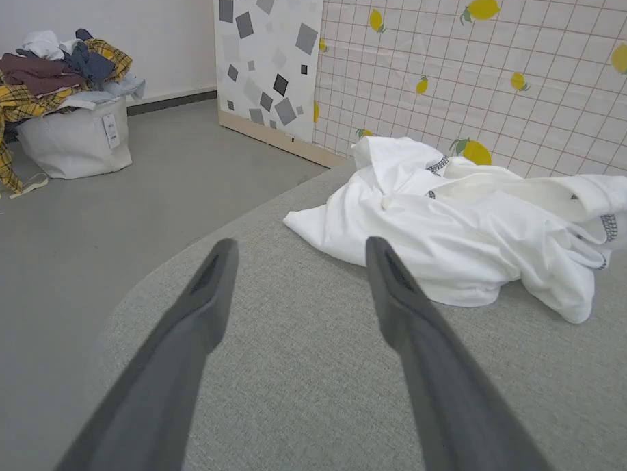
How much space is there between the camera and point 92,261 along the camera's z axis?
0.839 m

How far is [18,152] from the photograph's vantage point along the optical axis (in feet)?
4.055

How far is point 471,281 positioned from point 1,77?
134.5 centimetres

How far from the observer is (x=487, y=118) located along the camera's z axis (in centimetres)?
90.7

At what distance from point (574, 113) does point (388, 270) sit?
95.6 centimetres

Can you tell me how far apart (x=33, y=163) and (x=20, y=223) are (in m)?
0.415

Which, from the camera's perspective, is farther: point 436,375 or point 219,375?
point 219,375

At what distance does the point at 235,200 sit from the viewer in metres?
1.111

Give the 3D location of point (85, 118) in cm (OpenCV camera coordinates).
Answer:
(-74.3, -38.1, 101.5)

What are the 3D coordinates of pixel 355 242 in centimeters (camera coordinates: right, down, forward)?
(3.4, 0.6, 27.9)

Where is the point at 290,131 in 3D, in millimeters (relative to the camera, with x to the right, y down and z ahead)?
(-91, -421, 1330)

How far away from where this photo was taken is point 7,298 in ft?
2.360

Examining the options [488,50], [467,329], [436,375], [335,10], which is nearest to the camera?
[436,375]

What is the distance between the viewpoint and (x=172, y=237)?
938mm

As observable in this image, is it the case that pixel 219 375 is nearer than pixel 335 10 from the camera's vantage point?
Yes

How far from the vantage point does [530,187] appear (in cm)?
27.0

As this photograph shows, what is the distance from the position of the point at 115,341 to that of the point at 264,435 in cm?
14.2

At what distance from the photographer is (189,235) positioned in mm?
950

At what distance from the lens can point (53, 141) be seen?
40.24 inches

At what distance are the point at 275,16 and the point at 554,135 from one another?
0.932 meters

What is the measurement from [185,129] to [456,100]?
48.37 inches

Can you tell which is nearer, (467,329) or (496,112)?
(467,329)

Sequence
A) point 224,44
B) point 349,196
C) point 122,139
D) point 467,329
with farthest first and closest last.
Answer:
point 224,44 > point 122,139 > point 349,196 > point 467,329
